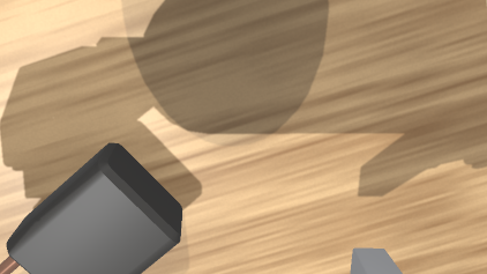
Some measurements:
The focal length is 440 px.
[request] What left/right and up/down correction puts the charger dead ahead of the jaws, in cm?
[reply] Shift 2.1 cm to the left and 0.4 cm up.
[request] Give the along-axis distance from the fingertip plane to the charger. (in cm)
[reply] 0.7 cm.
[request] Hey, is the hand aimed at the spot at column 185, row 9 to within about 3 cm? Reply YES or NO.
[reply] NO
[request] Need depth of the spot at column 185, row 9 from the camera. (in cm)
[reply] Its depth is about 12.6 cm.
